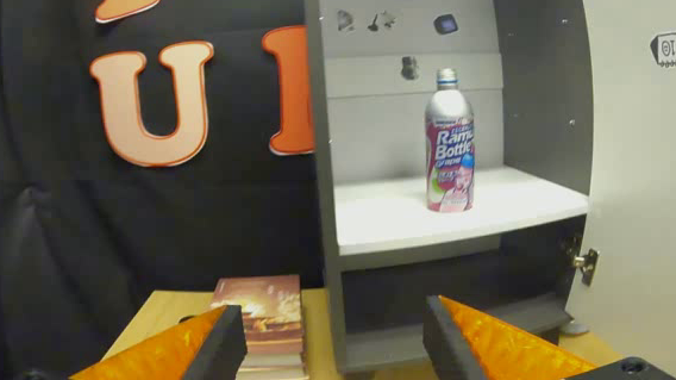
range to the white shelf at (399, 216) = 47.7 centimeters
sensor-to-pixel (131, 164) distance = 81.7 centimeters
sensor-to-silver bottle at (449, 142) distance = 43.6 centimeters
estimated depth of the grey cabinet at (313, 61) = 33.3 centimeters
depth order pixel (619, 83) vs pixel (363, 195) - farther = Pixel (363, 195)
closer to viewer pixel (561, 57) vs pixel (633, 244) = Pixel (633, 244)
shallower of pixel (625, 42) and pixel (189, 41) = Pixel (625, 42)
